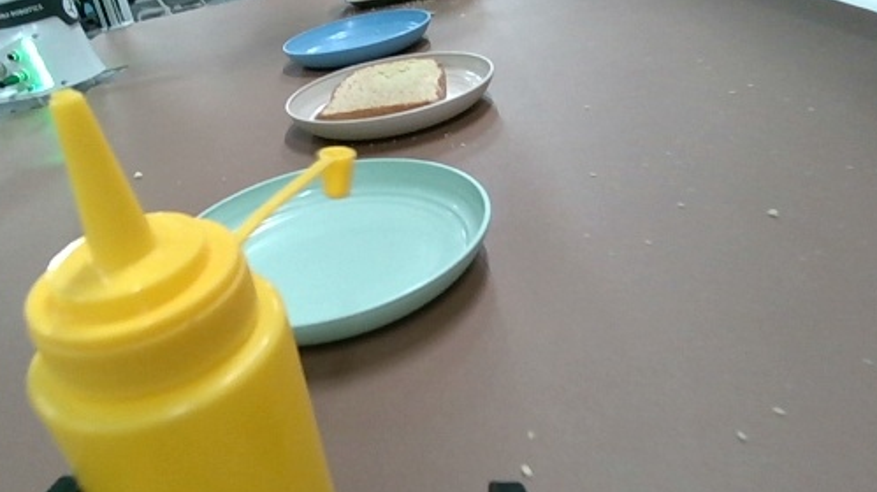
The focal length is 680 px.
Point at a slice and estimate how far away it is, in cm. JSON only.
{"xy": [406, 83], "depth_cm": 64.8}
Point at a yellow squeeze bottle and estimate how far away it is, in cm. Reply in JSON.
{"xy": [169, 390], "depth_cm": 10.3}
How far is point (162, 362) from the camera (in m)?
0.102
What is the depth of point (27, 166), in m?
0.739
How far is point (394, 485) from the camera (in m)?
0.254
